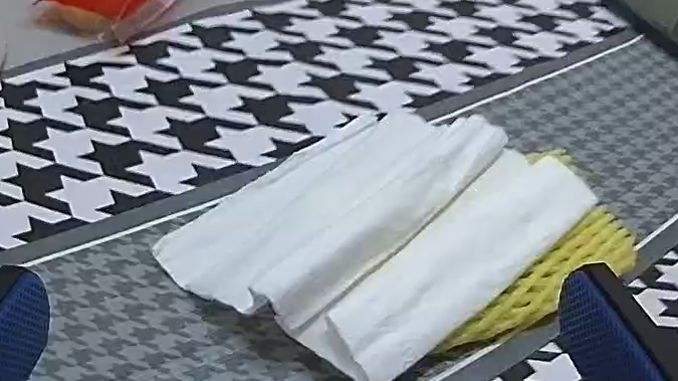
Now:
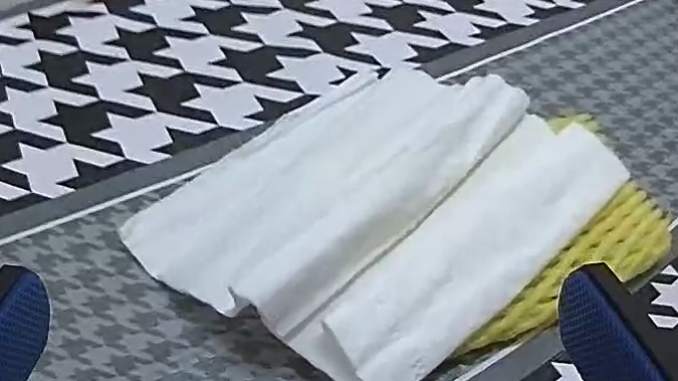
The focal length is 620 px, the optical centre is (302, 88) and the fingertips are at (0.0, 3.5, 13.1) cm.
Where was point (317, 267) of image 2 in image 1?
[320, 272]
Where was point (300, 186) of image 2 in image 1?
[307, 211]
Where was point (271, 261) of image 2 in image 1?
[280, 268]
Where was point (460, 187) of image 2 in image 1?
[445, 210]
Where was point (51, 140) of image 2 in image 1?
[89, 173]
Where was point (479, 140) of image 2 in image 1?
[462, 170]
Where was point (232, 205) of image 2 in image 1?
[249, 228]
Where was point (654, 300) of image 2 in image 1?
[637, 304]
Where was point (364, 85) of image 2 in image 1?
[364, 128]
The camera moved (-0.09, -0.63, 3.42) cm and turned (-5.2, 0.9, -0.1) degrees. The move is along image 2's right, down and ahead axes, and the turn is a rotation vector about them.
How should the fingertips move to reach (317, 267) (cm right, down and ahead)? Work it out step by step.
In image 1: (320, 272)
Lens distortion: small
Corrected for the turn = (320, 272) rotated by (5.2, -0.9, 0.1) degrees = (310, 212)
Shift in y = 212 - 267 = -55 px
Pixels from centre = 212 - 88 = 124 px
Depth = (focal length * move down - pixels from centre * move ahead) / shift = (620 * (-0.63) - 124 * 3.42) / (-55) = (-390.6 - 424.08) / (-55) = -814.68 / (-55) = 14.8 cm
Right of the camera = (x - centre x) * depth / focal length = (317 - 302) * 14.8 / 620 = 0.4 cm
Down from the camera = (y - centre y) * depth / focal length = (267 - 88) * 14.8 / 620 = 4.3 cm
Offset = (right, down, depth) - fingertips = (0.4, 4.3, 14.8) - (0.0, 3.5, 13.1) = (0.4, 0.8, 1.7) cm
Is that point where the fingertips would close? maybe
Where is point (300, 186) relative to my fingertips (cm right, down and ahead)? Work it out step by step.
In image 1: (307, 211)
Lens distortion: small
Corrected for the turn = (307, 211) rotated by (5.2, -0.9, 0.1) degrees = (297, 153)
Shift in y = 153 - 186 = -33 px
Pixels from centre = 153 - 88 = 65 px
Depth = (focal length * move down - pixels from centre * move ahead) / shift = (620 * (-0.63) - 65 * 3.42) / (-33) = (-390.6 - 222.3) / (-33) = -612.9 / (-33) = 18.6 cm
Right of the camera = (x - centre x) * depth / focal length = (300 - 302) * 18.6 / 620 = -0.1 cm
Down from the camera = (y - centre y) * depth / focal length = (186 - 88) * 18.6 / 620 = 2.9 cm
Offset = (right, down, depth) - fingertips = (-0.1, 2.9, 18.6) - (0.0, 3.5, 13.1) = (-0.1, -0.6, 5.5) cm
Is that point where the fingertips would close? no
